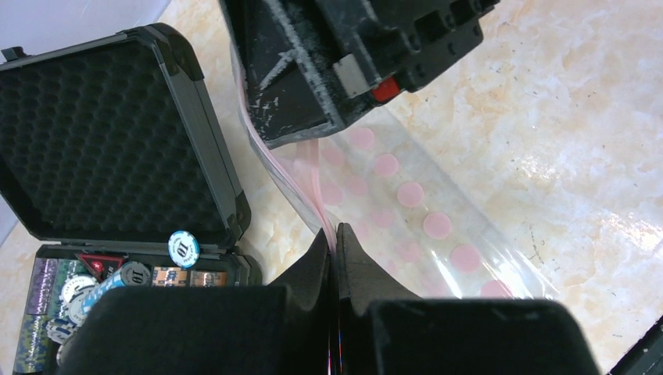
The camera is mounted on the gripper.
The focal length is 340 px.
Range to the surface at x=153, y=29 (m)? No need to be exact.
Maybe 0.26 m.

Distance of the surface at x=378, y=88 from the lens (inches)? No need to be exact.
The depth is 3 in.

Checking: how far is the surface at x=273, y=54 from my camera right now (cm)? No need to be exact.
Around 12 cm.

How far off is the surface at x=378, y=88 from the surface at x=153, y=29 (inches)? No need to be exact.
Straight line: 10 in.

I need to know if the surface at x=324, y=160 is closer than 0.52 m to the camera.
yes

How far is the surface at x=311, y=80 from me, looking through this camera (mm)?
The depth is 89 mm.

